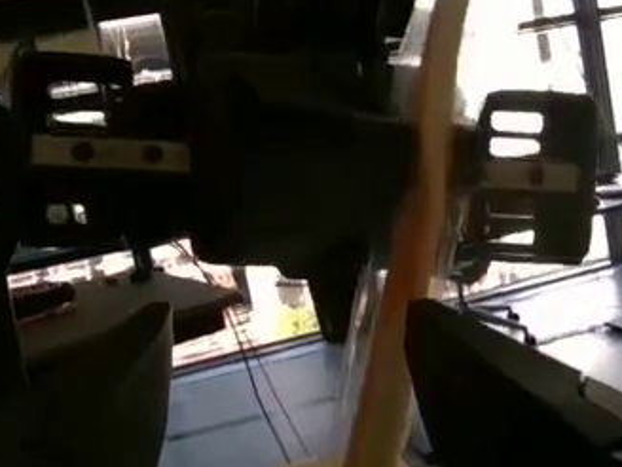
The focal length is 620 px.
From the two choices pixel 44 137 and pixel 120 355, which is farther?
pixel 44 137

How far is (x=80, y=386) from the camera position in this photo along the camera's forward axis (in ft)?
0.225

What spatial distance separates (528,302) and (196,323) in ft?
10.443

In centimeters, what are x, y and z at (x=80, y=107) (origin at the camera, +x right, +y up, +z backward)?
(-7.5, 4.1, -19.1)

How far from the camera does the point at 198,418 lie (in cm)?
308.1

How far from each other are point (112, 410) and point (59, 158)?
126 mm

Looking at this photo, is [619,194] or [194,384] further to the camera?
[194,384]

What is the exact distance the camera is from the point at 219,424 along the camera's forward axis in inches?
117.48

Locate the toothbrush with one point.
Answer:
(416, 200)

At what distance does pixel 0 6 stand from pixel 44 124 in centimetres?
352.5

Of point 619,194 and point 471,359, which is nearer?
point 471,359

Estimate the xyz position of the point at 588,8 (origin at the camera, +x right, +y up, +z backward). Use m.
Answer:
(1.768, 1.448, -4.119)

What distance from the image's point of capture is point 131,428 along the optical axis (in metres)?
0.076

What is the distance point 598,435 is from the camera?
66mm

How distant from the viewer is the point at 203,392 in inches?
134.69

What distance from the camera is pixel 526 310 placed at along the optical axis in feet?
12.512

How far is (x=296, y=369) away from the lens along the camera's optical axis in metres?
3.543

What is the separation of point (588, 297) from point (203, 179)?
4.077m
